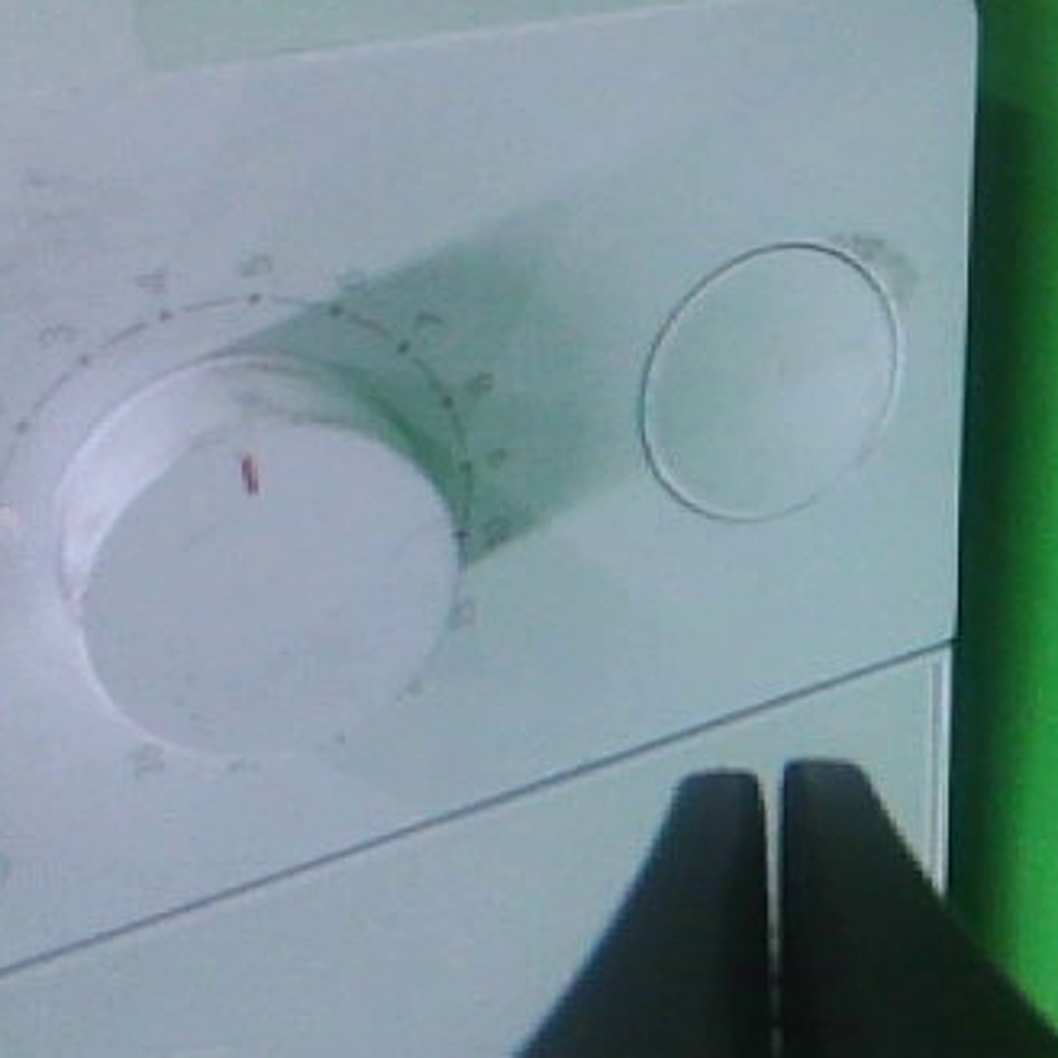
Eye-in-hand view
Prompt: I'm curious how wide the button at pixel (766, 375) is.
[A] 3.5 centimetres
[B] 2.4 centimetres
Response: A

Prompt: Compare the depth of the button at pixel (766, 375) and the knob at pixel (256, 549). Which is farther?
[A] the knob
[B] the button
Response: B

